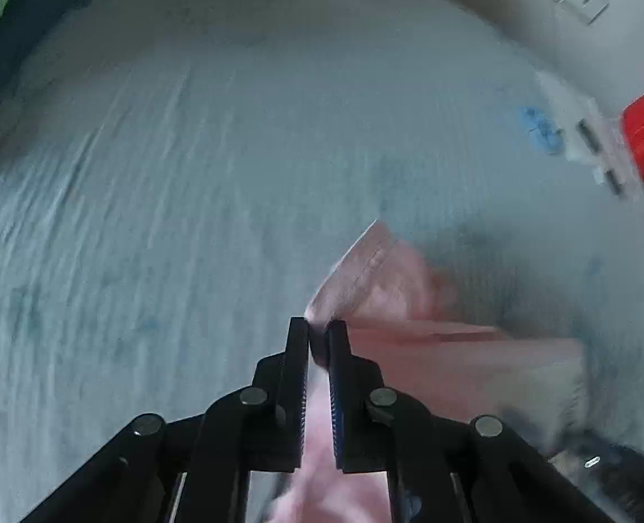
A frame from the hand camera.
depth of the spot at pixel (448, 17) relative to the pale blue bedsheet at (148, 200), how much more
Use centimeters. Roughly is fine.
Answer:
16 cm
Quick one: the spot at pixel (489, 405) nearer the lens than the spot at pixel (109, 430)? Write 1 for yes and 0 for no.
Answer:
0
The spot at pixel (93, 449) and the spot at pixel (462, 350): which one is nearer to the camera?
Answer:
the spot at pixel (93, 449)
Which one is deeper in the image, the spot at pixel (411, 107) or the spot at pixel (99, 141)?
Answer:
the spot at pixel (411, 107)
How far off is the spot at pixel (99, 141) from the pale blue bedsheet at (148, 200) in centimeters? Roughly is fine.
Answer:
6 cm
